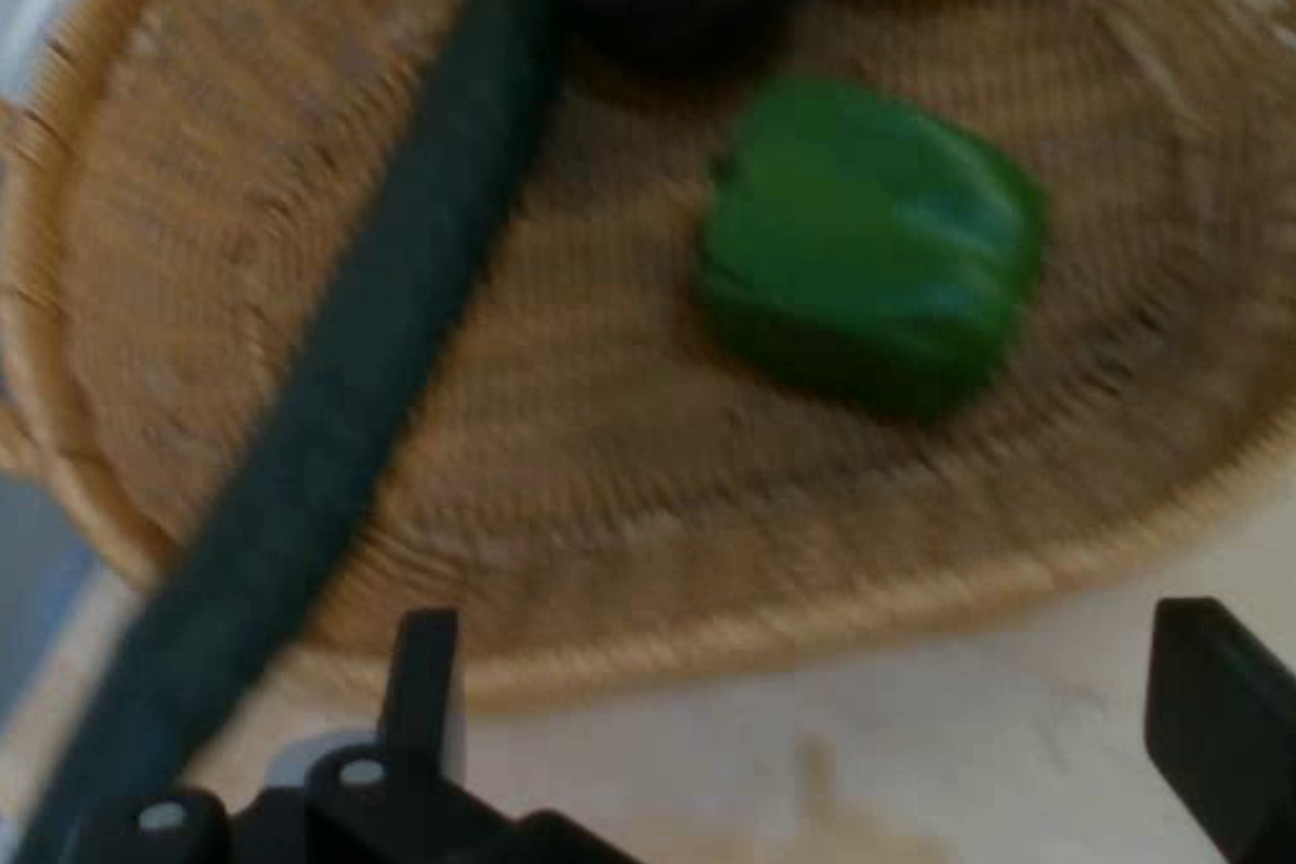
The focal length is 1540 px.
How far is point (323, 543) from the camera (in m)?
0.387
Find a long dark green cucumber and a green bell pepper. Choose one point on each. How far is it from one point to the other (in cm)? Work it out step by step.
Long dark green cucumber: pixel (285, 520), depth: about 38.3 cm
Green bell pepper: pixel (870, 272), depth: about 36.8 cm
Gap in the image plane: about 15.4 cm
Depth gap = 38.3 - 36.8 = 1.5 cm
Distance = sqrt(gap in the image plane^2 + depth gap^2) = sqrt(15.4^2 + 1.5^2) = 15.5 cm
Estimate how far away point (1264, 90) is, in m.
0.400
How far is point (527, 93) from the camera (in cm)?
44.1
